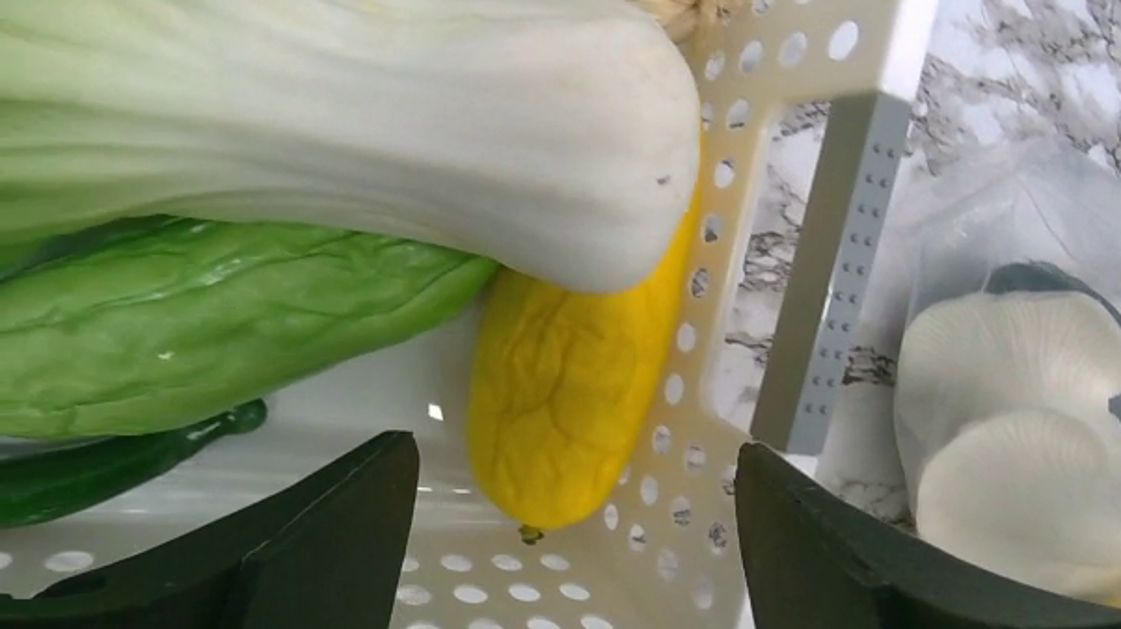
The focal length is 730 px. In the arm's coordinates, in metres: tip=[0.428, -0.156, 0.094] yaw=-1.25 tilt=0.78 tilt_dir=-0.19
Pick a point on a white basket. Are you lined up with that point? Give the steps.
White basket: at (615, 620)
Spot straight below the gripper: (504, 411)
Gap right in the image ≈ 0.021 m
Gap up in the image ≈ -0.053 m
Image right, in the arm's axes = (cos(yaw), sin(yaw)) = (cos(-1.25), sin(-1.25)) = (0.315, -0.949)
Image up, in the arm's axes = (-sin(yaw), cos(yaw)) = (0.949, 0.315)
Move = gap right × image right + gap up × image up = 0.021 × (0.315, -0.949) + (-0.053) × (0.949, 0.315) = (-0.044, -0.037) m
Target = tip + move = (0.428, -0.156) + (-0.044, -0.037) = (0.384, -0.193) m
Length of the move = √((-0.044)² + (-0.037)²) = 0.057 m
Lined up (within 0.02 m)? 0.057 ≥ 0.02, so no
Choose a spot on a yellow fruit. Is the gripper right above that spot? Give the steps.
Yellow fruit: at (568, 365)
Spot straight below the gripper: (504, 411)
Gap right in the image ≈ 0.014 m
Gap up in the image ≈ 0.012 m
Image right, in the arm's axes = (cos(yaw), sin(yaw)) = (cos(-1.25), sin(-1.25)) = (0.315, -0.949)
Image up, in the arm's axes = (-sin(yaw), cos(yaw)) = (0.949, 0.315)
Move = gap right × image right + gap up × image up = 0.014 × (0.315, -0.949) + 0.012 × (0.949, 0.315) = (0.016, -0.010) m
Target = tip + move = (0.428, -0.156) + (0.016, -0.010) = (0.444, -0.166) m
Length of the move = √(0.016² + (-0.010)²) = 0.019 m
Lined up (within 0.02 m)? 0.019 < 0.02, so yes
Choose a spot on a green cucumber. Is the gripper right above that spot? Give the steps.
Green cucumber: at (60, 482)
Spot straight below the gripper: (504, 411)
Gap right in the image ≈ -0.099 m
Gap up in the image ≈ -0.009 m
Image right, in the arm's axes = (cos(yaw), sin(yaw)) = (cos(-1.25), sin(-1.25)) = (0.315, -0.949)
Image up, in the arm's axes = (-sin(yaw), cos(yaw)) = (0.949, 0.315)
Move = gap right × image right + gap up × image up = -0.099 × (0.315, -0.949) + (-0.009) × (0.949, 0.315) = (-0.040, 0.091) m
Target = tip + move = (0.428, -0.156) + (-0.040, 0.091) = (0.388, -0.065) m
Length of the move = √((-0.040)² + 0.091²) = 0.099 m
Lined up (within 0.02 m)? 0.099 ≥ 0.02, so no
